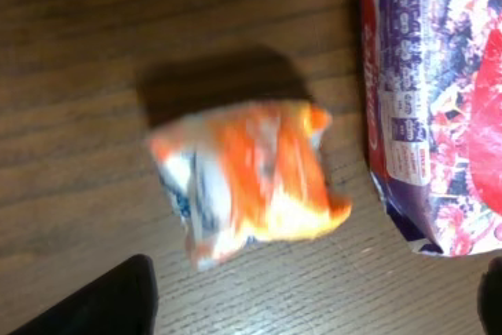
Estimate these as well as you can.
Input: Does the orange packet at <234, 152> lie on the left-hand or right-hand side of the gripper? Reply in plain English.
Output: To center on the orange packet at <234, 152>, the arm must translate left.
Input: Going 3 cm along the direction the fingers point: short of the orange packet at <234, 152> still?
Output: yes
